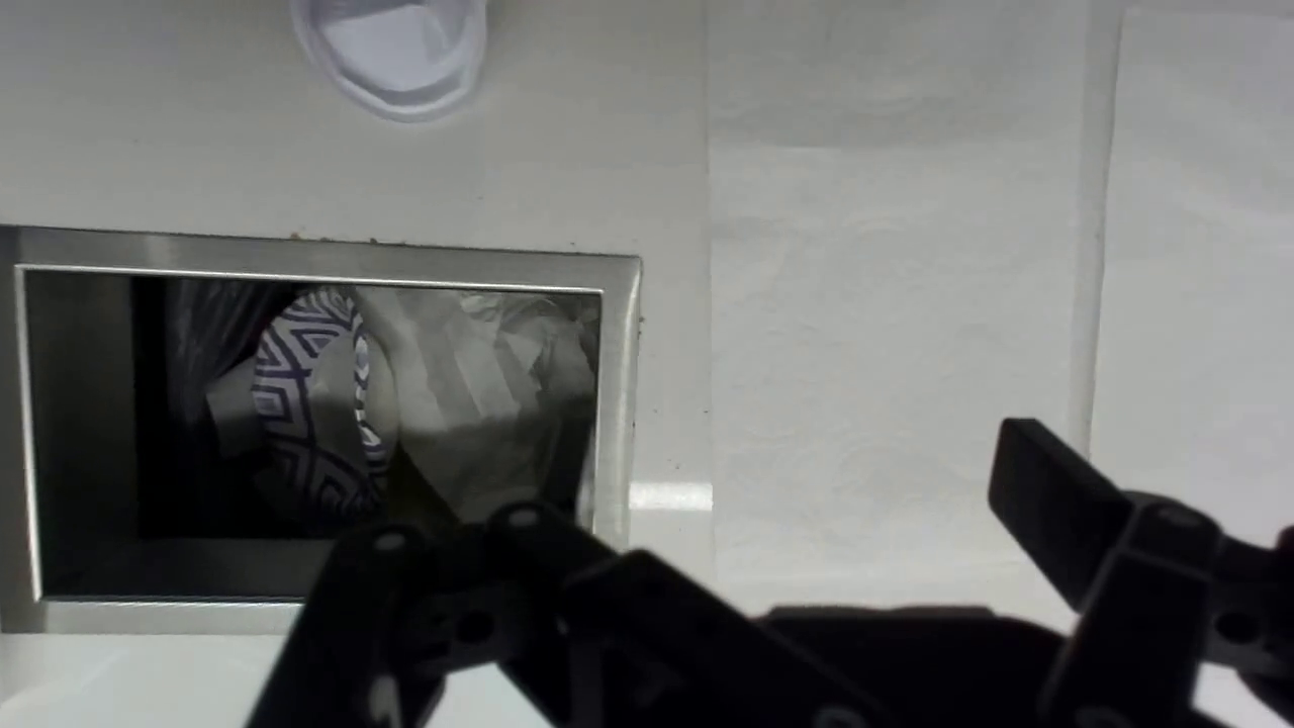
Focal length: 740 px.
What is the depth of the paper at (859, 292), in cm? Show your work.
Physical size: about 17.5 cm
Opposite edges: (714, 292), (1073, 292)
Apparent size = 1073 - 714 = 359 px
Distance = focal length * physical size / apparent size = 740 * 17.5 / 359 = 36.1 cm
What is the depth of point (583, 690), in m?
0.10
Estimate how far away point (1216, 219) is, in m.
0.36
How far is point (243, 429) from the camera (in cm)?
53.7
